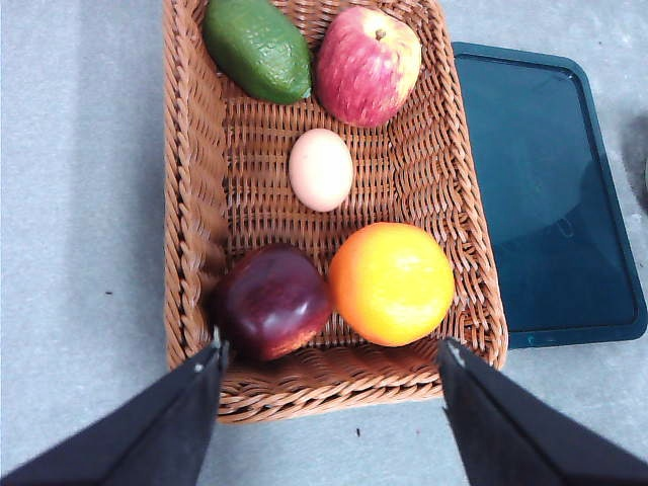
**Question:** Where in the image do you see a red apple, and how far from the camera (in centimeters)?
**Answer:** x=367, y=65, 29.5 centimetres

**Question:** Point to the egg.
**Answer:** x=321, y=170

**Question:** How far is pixel x=572, y=349 away from pixel x=99, y=439? Use a full sentence.
**Answer:** The distance separating pixel x=572, y=349 and pixel x=99, y=439 is roughly 37.8 centimetres.

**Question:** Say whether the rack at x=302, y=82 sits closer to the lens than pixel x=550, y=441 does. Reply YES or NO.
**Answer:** I don't see a rack.

**Question:** Find a dark plum-coloured fruit. Give the pixel, then the depth in centimeters.
**Answer:** x=269, y=303, 24.1 centimetres

